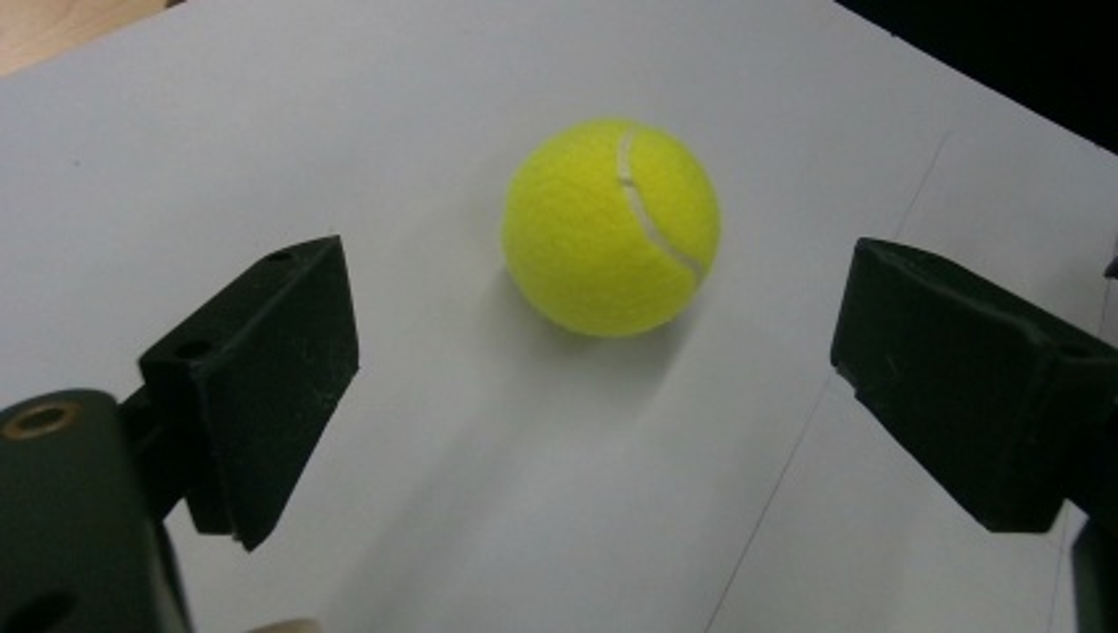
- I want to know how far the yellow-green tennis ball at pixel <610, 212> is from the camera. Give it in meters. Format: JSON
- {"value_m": 0.149}
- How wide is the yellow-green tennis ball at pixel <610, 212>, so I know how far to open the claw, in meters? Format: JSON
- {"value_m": 0.061}
